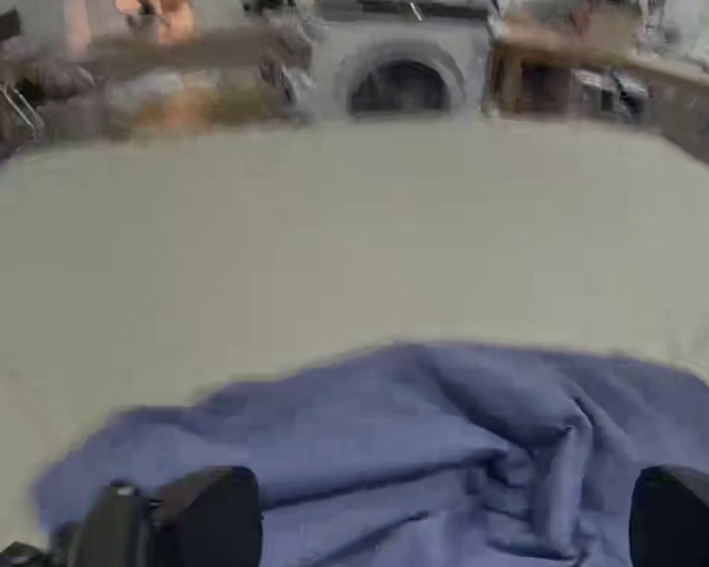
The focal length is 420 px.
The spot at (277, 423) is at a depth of 251mm.
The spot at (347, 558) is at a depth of 199mm.
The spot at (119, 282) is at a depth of 433mm.
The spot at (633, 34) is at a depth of 1304mm.
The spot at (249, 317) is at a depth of 390mm.
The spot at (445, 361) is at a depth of 271mm.
